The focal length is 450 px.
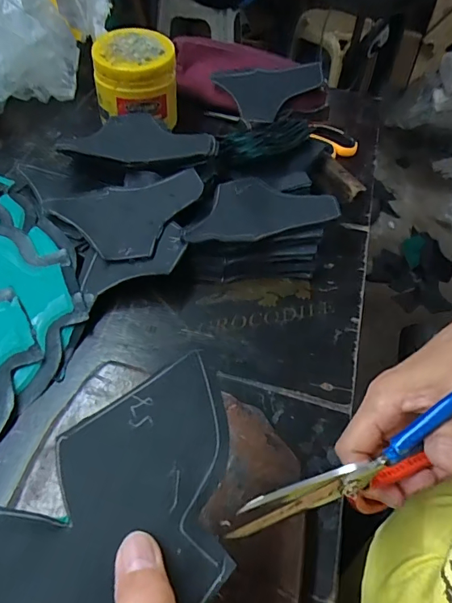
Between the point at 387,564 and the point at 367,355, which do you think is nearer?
the point at 387,564

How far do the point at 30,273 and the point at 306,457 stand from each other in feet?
0.872

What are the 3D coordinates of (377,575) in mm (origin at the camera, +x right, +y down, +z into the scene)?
(103, 186, 307)

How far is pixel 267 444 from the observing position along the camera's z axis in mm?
299

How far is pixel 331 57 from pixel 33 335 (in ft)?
6.187

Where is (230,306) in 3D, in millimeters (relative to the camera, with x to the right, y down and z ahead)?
(4, 4, 401)

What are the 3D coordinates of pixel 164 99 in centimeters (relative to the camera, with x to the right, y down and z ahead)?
(-7.3, -24.2, 53.9)

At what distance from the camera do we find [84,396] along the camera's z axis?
1.036 feet

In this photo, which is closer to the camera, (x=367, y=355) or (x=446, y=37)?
(x=367, y=355)

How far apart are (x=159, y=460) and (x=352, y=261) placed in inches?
12.13

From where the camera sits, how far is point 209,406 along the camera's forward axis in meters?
0.221

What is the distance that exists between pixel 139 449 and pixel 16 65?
0.525 metres

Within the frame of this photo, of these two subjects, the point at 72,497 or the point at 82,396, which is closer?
the point at 72,497

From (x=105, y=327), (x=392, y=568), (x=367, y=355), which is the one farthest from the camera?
(x=367, y=355)

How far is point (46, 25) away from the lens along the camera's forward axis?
0.559m

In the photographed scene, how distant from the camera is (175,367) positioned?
0.226 metres

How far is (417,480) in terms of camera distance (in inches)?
11.04

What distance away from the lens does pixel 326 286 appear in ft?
1.388

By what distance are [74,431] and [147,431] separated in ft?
0.108

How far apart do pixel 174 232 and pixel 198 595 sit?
0.955 feet

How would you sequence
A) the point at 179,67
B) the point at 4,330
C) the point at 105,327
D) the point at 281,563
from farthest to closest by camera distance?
1. the point at 179,67
2. the point at 105,327
3. the point at 4,330
4. the point at 281,563

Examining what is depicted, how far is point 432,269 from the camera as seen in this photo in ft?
4.904

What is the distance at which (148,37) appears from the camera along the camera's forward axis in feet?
1.750
